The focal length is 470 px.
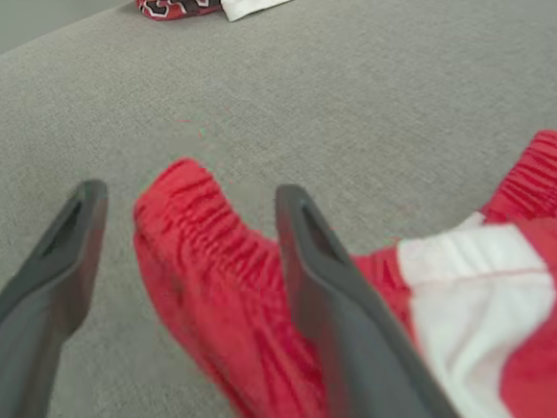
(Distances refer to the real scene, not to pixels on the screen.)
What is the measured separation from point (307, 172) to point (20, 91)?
0.716ft

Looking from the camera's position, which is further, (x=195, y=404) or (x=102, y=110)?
(x=102, y=110)

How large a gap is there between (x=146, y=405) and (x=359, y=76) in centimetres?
21.5

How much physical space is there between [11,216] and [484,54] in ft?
0.962

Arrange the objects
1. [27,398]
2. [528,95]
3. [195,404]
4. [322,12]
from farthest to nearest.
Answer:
1. [322,12]
2. [528,95]
3. [195,404]
4. [27,398]

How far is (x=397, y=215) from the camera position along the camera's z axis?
0.208 meters

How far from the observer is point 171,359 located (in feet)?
0.554

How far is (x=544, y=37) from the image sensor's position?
326mm

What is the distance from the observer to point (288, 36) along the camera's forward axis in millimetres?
329

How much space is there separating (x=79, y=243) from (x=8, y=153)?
0.215 meters

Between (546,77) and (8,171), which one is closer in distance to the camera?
(8,171)

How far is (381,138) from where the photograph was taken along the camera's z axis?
0.244m

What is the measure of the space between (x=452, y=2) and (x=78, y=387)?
36.5 centimetres

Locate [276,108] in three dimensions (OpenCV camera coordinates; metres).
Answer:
(-0.002, -0.057, 0.265)

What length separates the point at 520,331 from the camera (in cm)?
14.8

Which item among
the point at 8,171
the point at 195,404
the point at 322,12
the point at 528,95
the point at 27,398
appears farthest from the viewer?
the point at 322,12

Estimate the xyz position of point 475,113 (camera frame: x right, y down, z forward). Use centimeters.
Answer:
(10.0, -5.0, 25.7)

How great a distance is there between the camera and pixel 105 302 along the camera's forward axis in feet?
0.610

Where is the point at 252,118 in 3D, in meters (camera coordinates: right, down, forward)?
(-0.015, -0.051, 0.260)

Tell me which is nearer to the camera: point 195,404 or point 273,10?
point 195,404

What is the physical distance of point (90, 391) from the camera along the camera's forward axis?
16.3 centimetres

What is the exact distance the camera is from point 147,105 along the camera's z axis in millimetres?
276

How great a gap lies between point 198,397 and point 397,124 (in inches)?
6.52
